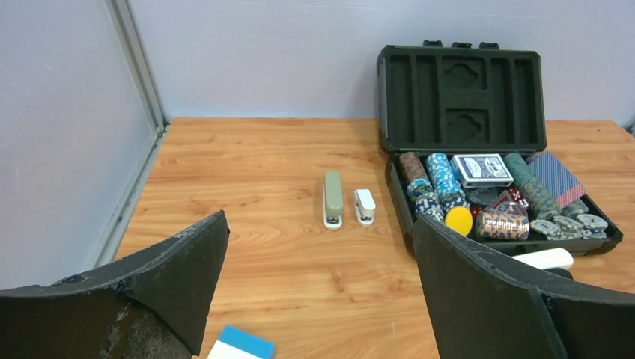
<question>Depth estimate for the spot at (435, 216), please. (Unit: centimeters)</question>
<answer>It's 49.5 centimetres away.</answer>
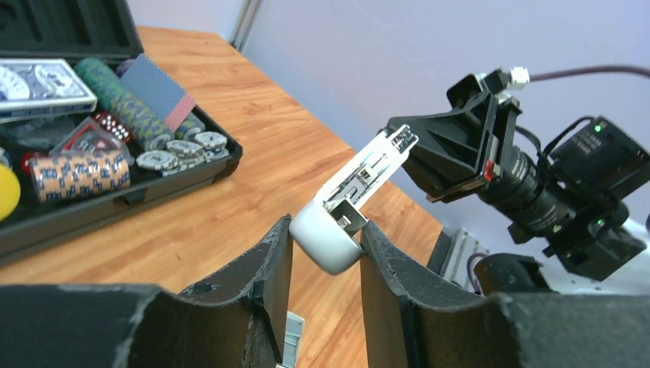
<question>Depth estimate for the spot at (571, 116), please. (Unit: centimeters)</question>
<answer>It's 59.0 centimetres away.</answer>
